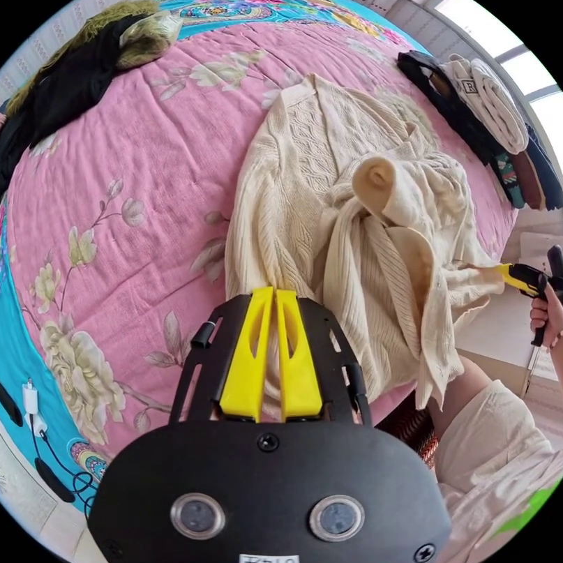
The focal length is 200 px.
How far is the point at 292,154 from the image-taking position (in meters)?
0.201

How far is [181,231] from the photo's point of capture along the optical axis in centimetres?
18.6

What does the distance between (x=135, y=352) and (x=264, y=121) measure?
315mm

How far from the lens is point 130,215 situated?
171mm

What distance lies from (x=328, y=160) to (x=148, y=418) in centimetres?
38.4

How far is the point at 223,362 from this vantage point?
0.073 metres

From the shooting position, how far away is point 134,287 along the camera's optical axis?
0.177m

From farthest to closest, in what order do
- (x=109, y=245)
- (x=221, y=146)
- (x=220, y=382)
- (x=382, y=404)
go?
(x=382, y=404), (x=221, y=146), (x=109, y=245), (x=220, y=382)

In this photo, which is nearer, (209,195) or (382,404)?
(209,195)

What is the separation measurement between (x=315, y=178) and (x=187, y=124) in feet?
0.579

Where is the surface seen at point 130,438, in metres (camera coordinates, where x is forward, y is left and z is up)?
(0.149, 0.188, -0.195)

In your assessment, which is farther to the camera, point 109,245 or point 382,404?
point 382,404

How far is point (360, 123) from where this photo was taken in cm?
25.1

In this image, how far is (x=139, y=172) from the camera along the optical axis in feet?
0.565

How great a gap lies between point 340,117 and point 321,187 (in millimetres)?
149

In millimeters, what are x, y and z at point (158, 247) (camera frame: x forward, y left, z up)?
(181, 130, 37)

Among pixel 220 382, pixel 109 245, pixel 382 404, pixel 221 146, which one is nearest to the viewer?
pixel 220 382

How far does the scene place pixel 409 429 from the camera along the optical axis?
383 millimetres

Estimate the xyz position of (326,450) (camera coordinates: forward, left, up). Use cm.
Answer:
(4.2, -1.3, -4.7)

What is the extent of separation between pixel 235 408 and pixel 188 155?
0.246m

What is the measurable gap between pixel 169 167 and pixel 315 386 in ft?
0.815

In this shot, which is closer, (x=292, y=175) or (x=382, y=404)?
(x=292, y=175)

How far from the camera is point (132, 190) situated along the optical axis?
171 millimetres
